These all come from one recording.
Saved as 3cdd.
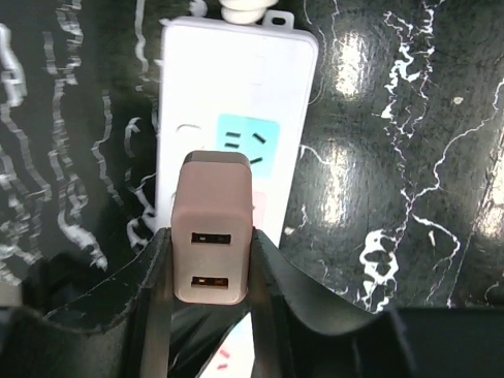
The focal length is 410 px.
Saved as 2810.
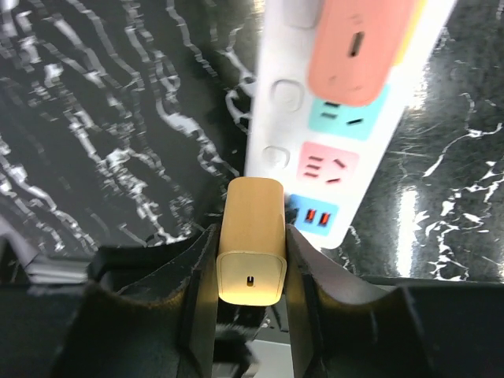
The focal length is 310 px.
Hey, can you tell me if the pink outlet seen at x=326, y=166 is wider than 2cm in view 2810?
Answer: yes
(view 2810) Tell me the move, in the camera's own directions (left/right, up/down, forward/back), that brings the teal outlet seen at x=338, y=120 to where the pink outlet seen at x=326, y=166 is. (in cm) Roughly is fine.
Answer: left: 0cm / down: 2cm / forward: 2cm
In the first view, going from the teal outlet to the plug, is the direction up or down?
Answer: down
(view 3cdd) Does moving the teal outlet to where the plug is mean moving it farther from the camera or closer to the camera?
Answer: closer
